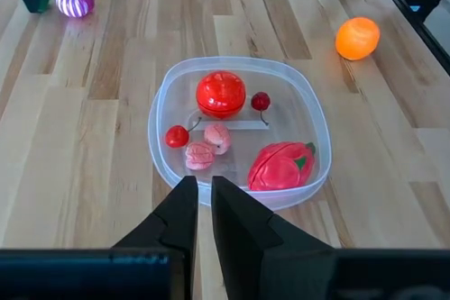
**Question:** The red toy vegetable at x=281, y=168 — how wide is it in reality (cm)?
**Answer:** 5.5 cm wide.

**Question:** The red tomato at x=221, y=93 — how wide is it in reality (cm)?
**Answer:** 5.3 cm wide.

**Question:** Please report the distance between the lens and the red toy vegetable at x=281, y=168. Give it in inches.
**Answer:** 10.5 in.

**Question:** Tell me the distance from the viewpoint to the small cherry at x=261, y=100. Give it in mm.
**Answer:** Its depth is about 338 mm.

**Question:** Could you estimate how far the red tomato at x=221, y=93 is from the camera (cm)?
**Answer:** I'd say 30.4 cm.

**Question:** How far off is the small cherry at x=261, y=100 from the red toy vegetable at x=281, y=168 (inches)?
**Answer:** My estimate is 4.0 in.

